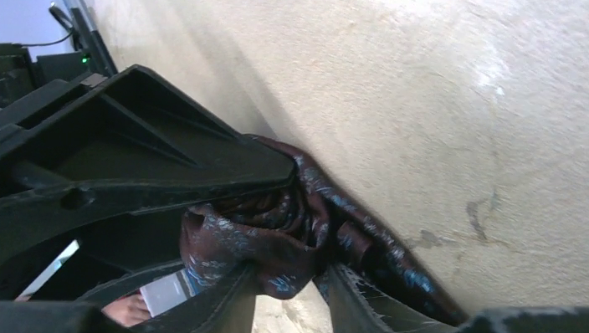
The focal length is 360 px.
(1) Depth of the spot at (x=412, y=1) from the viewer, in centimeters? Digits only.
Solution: 9.9
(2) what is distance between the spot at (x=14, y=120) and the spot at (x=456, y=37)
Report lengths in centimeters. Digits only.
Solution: 14.4
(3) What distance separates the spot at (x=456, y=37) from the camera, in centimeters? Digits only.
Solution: 9.2
